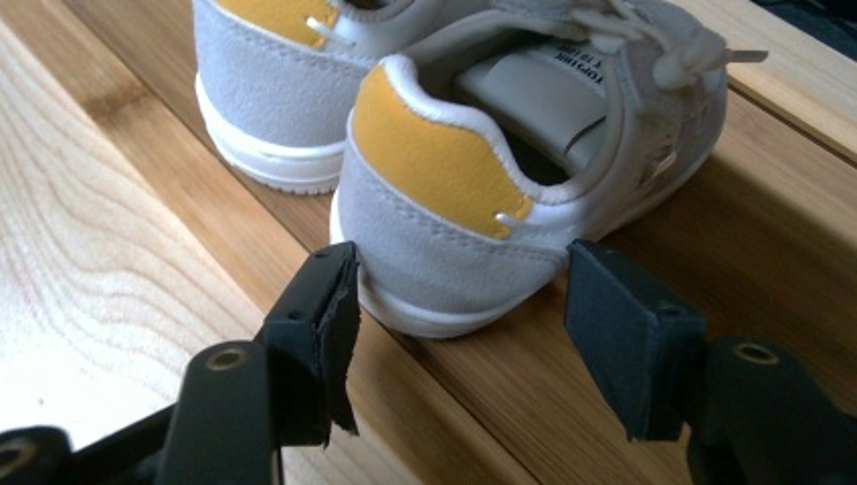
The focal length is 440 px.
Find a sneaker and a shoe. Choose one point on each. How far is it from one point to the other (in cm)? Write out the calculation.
Sneaker: at (536, 124), depth ≈ 10.9 cm
Shoe: at (288, 53), depth ≈ 10.3 cm
Difference across the image ≈ 6.2 cm
Depth difference = 10.9 - 10.3 = 0.6 cm
Distance = sqrt(difference across the image^2 + depth difference^2) = sqrt(6.2^2 + 0.6^2) = 6.2 cm
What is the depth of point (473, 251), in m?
0.09
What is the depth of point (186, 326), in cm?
12.4
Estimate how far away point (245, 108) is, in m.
0.12
